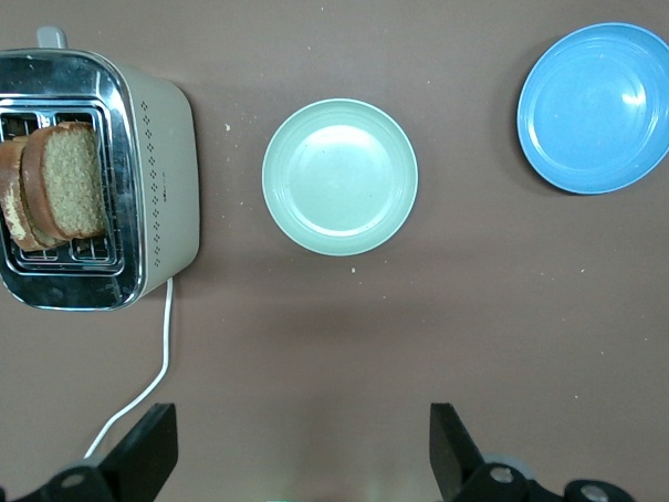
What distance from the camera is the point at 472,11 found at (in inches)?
20.41

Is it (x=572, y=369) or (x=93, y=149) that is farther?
(x=572, y=369)

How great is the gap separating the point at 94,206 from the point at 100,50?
0.260 m

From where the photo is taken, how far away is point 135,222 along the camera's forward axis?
408mm

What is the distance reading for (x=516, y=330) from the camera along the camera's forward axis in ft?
1.994

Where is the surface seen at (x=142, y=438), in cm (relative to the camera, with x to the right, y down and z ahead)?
(-5.6, 5.5, 12.4)

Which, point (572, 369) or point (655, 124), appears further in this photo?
point (572, 369)

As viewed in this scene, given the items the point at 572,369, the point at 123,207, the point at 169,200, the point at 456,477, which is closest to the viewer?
the point at 456,477

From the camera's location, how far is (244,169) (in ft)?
1.876

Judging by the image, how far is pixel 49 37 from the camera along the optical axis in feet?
1.375

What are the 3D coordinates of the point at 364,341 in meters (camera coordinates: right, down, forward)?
(0.043, 0.130, 0.621)

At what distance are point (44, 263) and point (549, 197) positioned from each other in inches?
23.36

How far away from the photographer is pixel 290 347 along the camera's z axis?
628 mm

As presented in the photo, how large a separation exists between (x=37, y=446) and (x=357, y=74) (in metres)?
0.756

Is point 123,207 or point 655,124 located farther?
point 655,124

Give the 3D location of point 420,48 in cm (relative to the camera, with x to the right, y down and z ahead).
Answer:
(10.7, -25.3, 53.0)

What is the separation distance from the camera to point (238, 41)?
53.6 cm

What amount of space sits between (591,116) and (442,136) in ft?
0.598

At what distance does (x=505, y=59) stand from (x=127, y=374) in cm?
68.9

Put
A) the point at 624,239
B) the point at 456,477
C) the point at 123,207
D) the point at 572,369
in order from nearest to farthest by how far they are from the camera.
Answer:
the point at 456,477, the point at 123,207, the point at 624,239, the point at 572,369

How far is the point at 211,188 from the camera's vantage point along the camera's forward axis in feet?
1.899

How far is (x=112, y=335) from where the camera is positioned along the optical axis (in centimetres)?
63.5

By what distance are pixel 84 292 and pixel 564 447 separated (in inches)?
27.11
